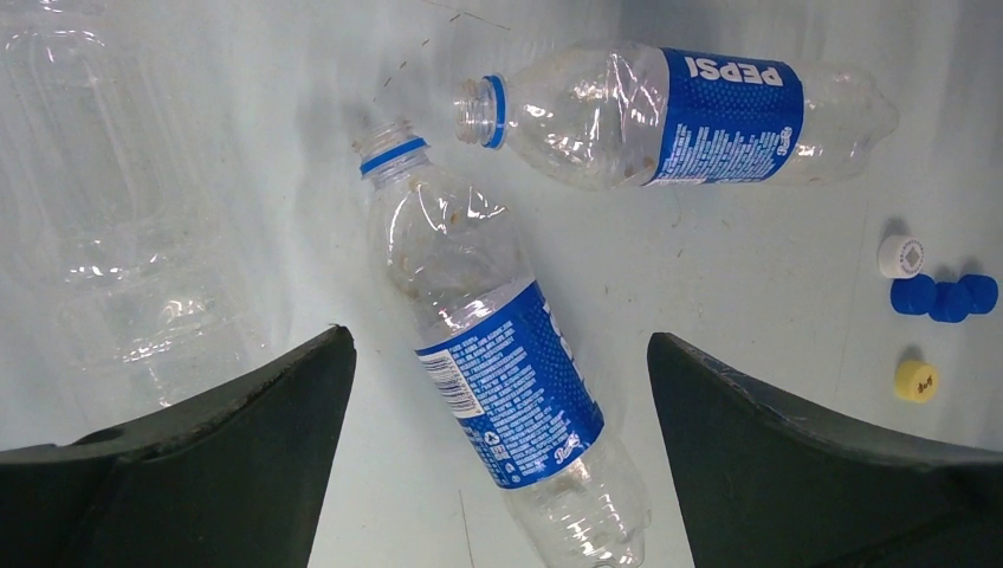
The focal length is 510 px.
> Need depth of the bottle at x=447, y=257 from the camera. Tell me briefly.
The range from the camera to the bottle at x=447, y=257 is 0.238 metres.
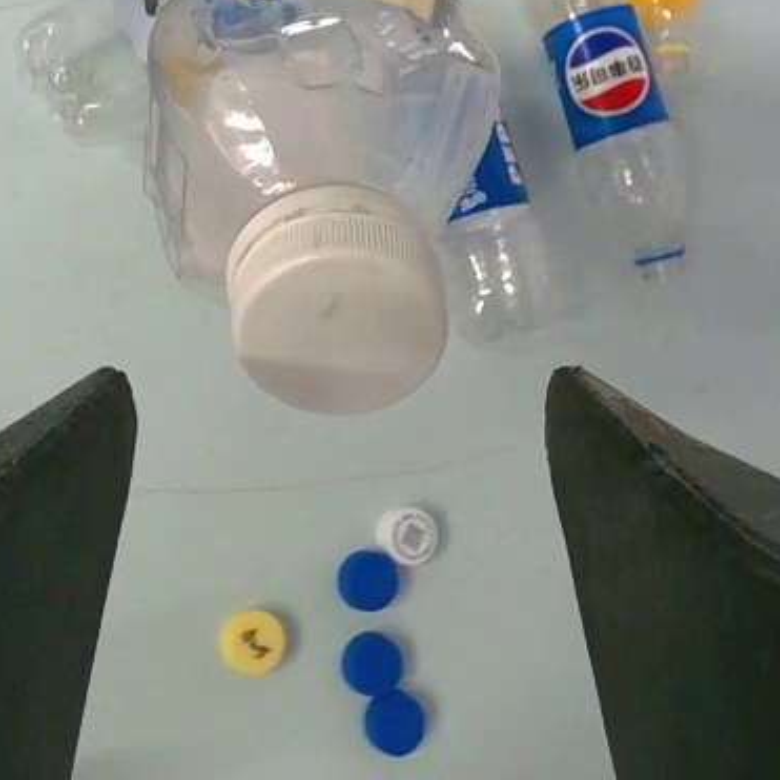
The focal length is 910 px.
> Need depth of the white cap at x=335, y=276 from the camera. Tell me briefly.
The range from the camera to the white cap at x=335, y=276 is 0.149 metres.
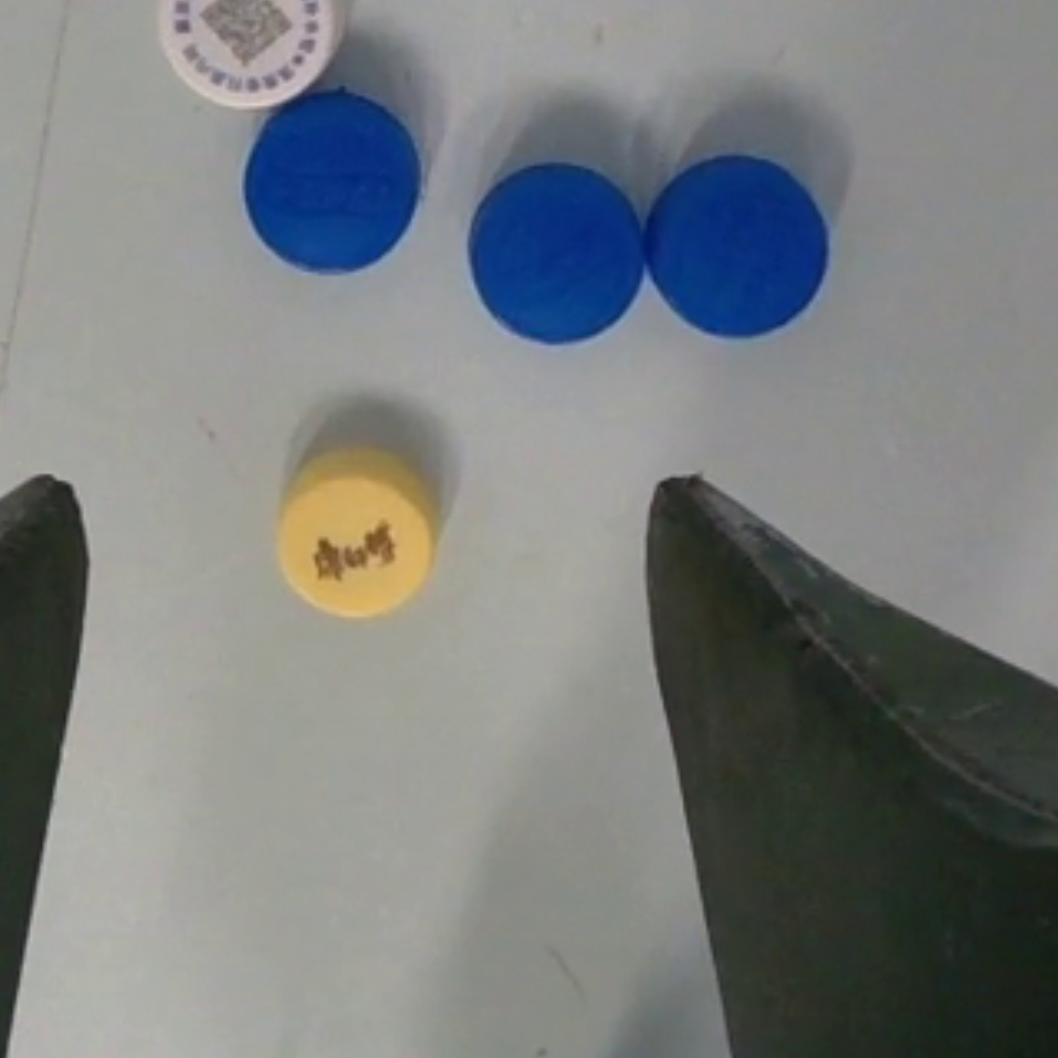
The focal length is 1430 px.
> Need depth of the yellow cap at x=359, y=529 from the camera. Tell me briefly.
The range from the camera to the yellow cap at x=359, y=529 is 0.259 metres.
